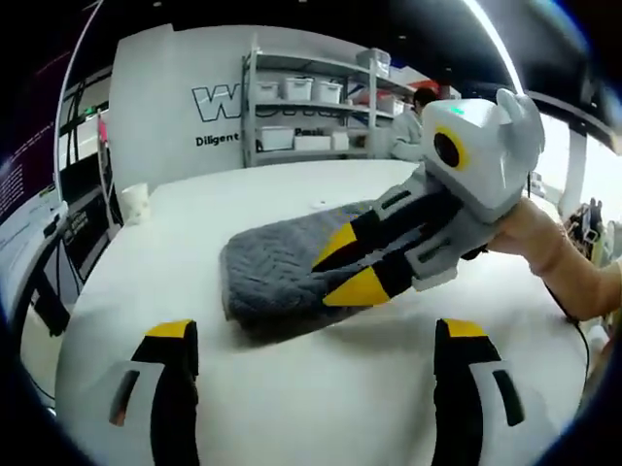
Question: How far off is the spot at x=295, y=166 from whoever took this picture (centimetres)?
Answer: 89.6 cm

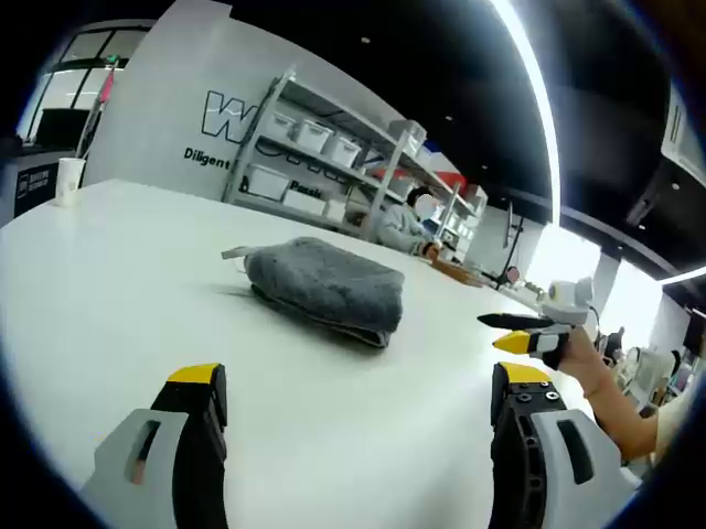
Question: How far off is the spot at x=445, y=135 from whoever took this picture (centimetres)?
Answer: 338.1 cm

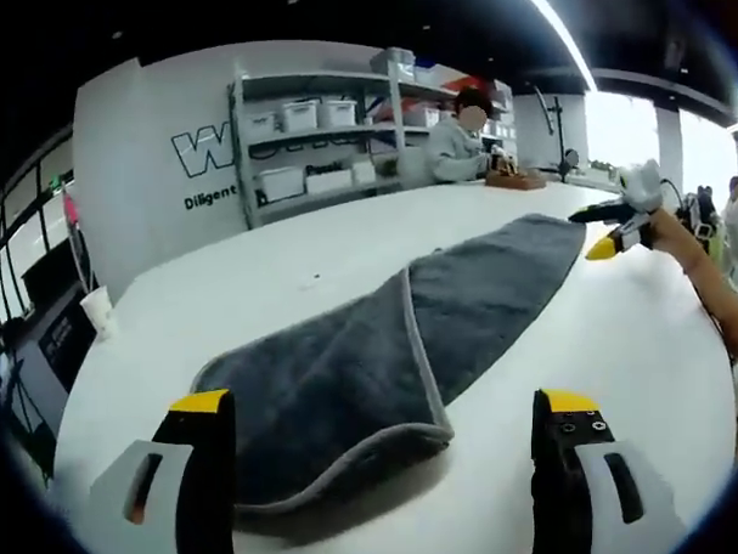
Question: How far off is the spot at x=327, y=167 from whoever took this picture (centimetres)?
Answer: 264.5 cm

